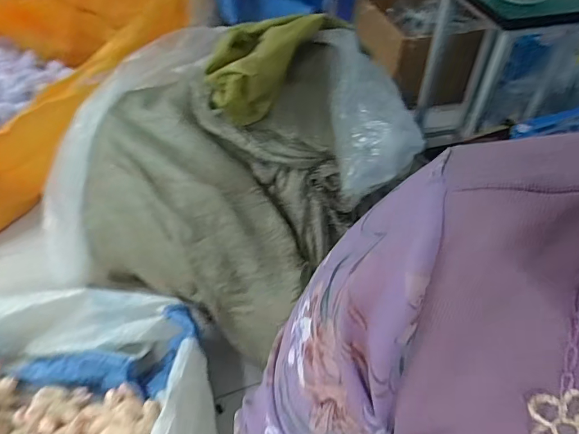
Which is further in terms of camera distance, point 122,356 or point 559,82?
point 559,82

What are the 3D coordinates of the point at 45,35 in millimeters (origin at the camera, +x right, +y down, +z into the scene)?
(-883, -655, 1548)

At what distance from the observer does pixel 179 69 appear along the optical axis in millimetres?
1131

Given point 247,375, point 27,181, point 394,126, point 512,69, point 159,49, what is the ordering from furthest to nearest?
point 512,69 → point 27,181 → point 159,49 → point 247,375 → point 394,126

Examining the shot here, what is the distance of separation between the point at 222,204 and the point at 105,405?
447 mm

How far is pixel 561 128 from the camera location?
2.357ft

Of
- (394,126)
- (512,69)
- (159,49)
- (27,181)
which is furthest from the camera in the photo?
(512,69)

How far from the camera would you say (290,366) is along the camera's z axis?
29.4 centimetres

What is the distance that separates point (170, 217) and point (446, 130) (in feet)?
3.401

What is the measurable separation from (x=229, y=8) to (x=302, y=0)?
37.4 cm

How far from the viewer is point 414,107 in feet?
5.370

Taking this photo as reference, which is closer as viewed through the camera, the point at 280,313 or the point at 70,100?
the point at 280,313

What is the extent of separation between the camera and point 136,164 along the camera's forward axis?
88.2 cm

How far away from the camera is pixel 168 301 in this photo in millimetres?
937

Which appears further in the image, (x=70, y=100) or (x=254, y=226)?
(x=70, y=100)

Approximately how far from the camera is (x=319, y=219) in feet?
3.034

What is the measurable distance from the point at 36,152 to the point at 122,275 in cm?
43.9

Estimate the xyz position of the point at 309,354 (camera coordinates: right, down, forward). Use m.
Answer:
(0.012, 0.086, 0.267)

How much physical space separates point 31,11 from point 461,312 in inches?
67.96

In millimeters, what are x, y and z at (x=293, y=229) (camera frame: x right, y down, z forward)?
(9, 26, 908)

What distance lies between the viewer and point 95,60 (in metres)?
1.316

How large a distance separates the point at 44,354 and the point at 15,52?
1.137 metres

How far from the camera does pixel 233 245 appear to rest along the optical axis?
85.5cm
